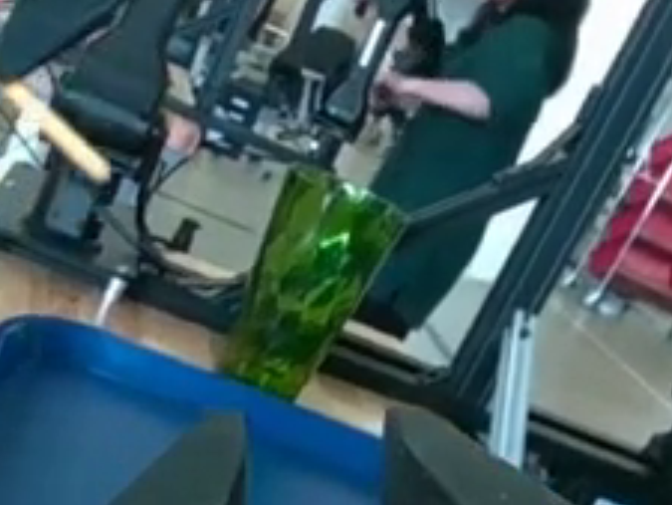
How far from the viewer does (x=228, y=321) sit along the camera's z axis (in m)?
0.79

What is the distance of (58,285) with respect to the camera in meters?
0.71

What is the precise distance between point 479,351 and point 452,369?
0.03m

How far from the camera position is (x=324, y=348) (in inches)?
28.20

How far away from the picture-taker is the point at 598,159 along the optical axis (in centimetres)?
79.9

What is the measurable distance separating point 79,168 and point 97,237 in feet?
0.22

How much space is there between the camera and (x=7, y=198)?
76.5 centimetres

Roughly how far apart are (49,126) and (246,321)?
20.4 centimetres

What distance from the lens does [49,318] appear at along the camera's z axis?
0.59 metres

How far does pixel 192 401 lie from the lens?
620mm

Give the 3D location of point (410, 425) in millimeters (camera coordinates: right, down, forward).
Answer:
(7, 18, 101)

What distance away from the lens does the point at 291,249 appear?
2.257 ft

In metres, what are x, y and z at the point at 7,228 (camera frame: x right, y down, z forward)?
(-0.250, -0.018, 0.713)

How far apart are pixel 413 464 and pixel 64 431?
0.46 meters

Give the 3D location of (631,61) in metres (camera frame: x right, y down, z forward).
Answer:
(0.227, -0.148, 0.784)

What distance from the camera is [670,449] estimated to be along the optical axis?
937 millimetres
